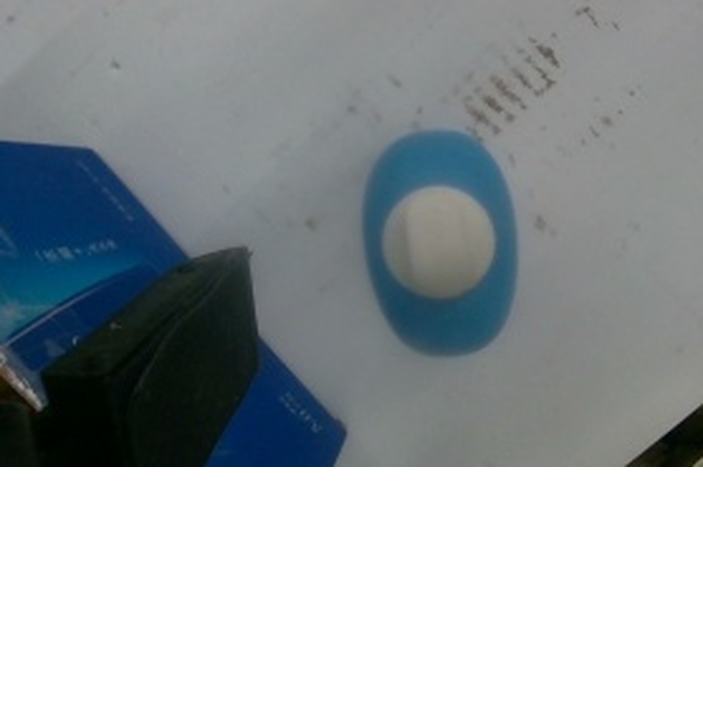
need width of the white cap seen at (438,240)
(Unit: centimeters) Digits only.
3.2
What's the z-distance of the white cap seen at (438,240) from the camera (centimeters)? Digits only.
15.5
